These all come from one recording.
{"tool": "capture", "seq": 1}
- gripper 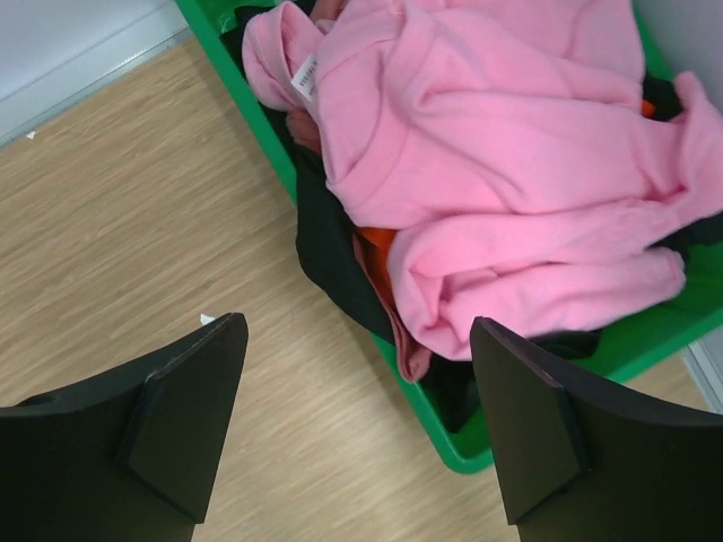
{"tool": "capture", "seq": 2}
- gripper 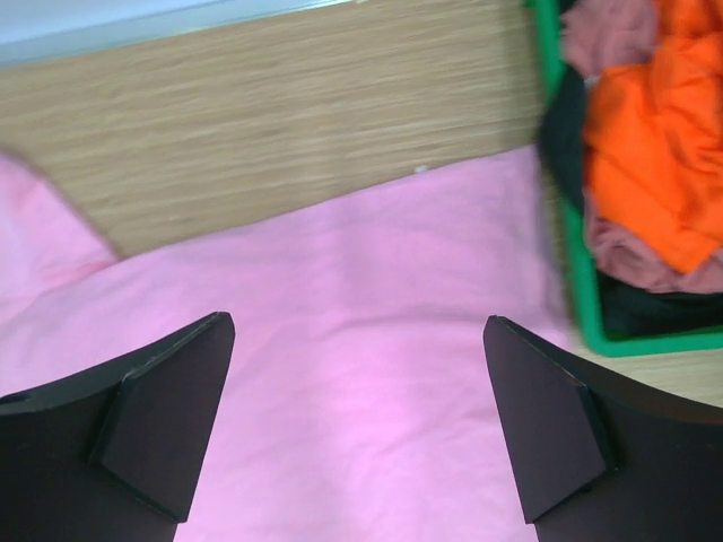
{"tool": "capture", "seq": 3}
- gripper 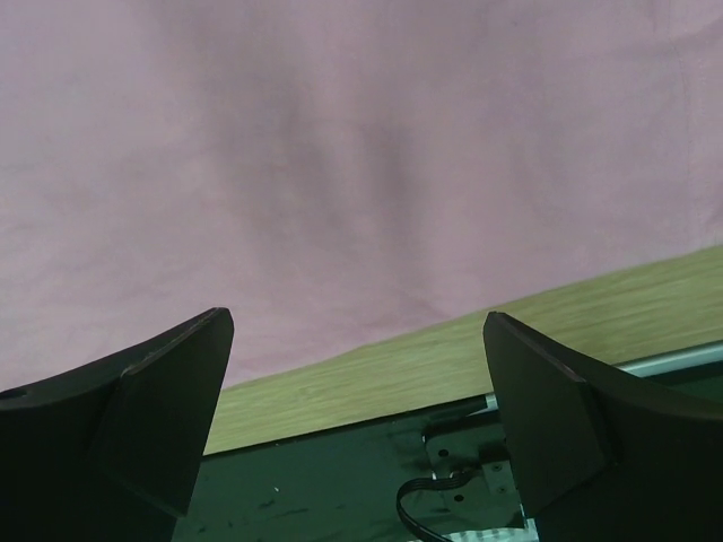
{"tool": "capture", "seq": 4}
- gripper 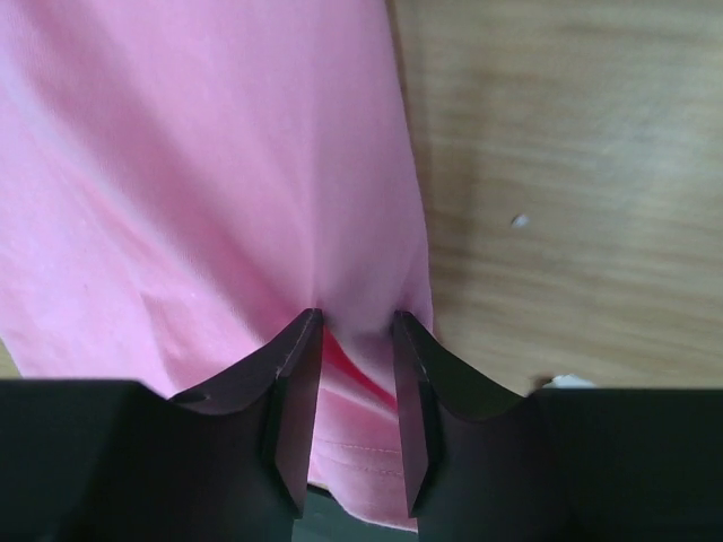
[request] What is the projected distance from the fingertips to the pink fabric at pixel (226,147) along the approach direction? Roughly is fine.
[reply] Around 33 mm forward.
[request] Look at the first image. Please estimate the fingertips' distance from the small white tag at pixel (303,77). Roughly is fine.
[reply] approx 163 mm
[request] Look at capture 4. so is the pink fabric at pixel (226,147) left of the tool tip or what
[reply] Yep.
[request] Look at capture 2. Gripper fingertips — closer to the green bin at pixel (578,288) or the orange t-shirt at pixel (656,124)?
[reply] The nearer one: the green bin.
